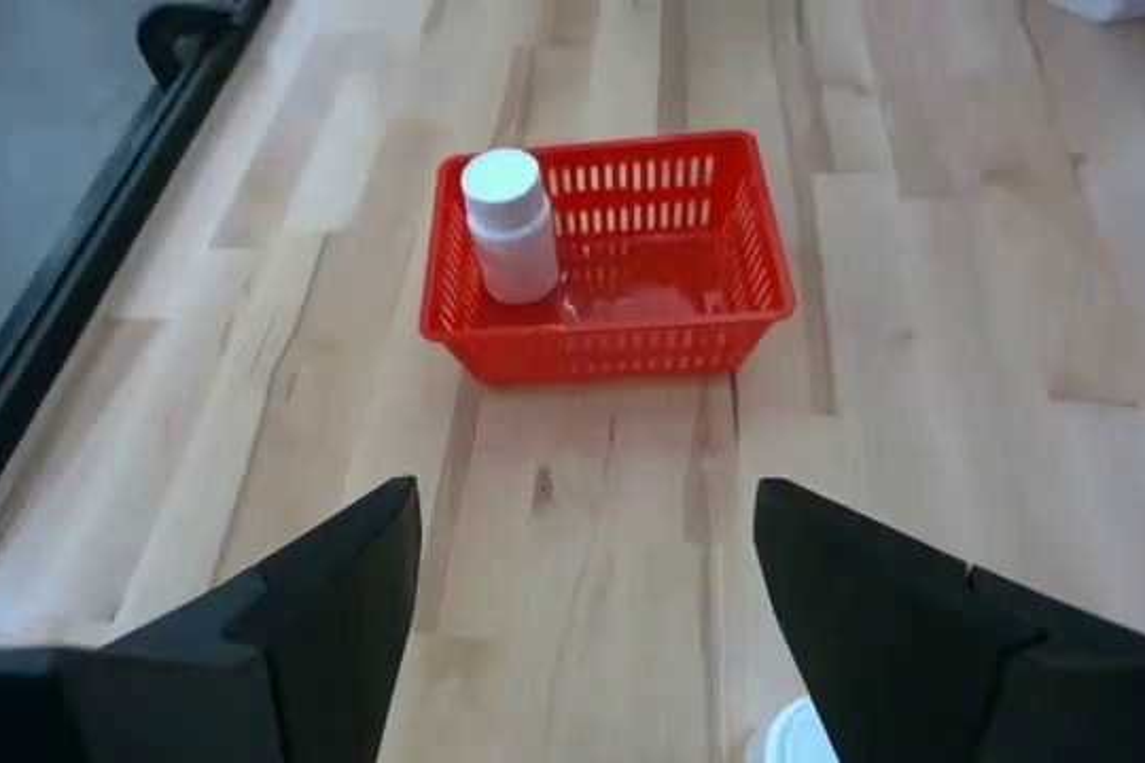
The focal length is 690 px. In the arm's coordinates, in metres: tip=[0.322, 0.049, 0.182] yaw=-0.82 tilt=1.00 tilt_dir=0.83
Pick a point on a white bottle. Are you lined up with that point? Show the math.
White bottle: at (509, 215)
Where the gripper would land, going straight down: (617, 730)
Offset right in the picture ≈ -0.031 m
Offset up in the picture ≈ 0.194 m
Picture right, in the arm's axes = (cos(yaw), sin(yaw)) = (cos(-0.82), sin(-0.82)) = (0.682, -0.731)
Picture up, in the arm's axes = (-sin(yaw), cos(yaw)) = (0.731, 0.682)
Move = offset right × picture right + offset up × picture up = -0.031 × (0.682, -0.731) + 0.194 × (0.731, 0.682) = (0.121, 0.155) m
Target = tip + move = (0.322, 0.049) + (0.121, 0.155) = (0.443, 0.204) m
Distance to move = √(0.121² + 0.155²) = 0.197 m
Lined up (within 0.02 m)? 0.197 ≥ 0.02, so no
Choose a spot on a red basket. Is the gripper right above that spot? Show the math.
Red basket: at (671, 297)
Where the gripper would land, going straight down: (617, 730)
Offset right in the picture ≈ 0.043 m
Offset up in the picture ≈ 0.197 m
Picture right, in the arm's axes = (cos(yaw), sin(yaw)) = (cos(-0.82), sin(-0.82)) = (0.682, -0.731)
Picture up, in the arm's axes = (-sin(yaw), cos(yaw)) = (0.731, 0.682)
Move = offset right × picture right + offset up × picture up = 0.043 × (0.682, -0.731) + 0.197 × (0.731, 0.682) = (0.173, 0.103) m
Target = tip + move = (0.322, 0.049) + (0.173, 0.103) = (0.495, 0.152) m
Distance to move = √(0.173² + 0.103²) = 0.201 m
Lined up (within 0.02 m)? 0.201 ≥ 0.02, so no
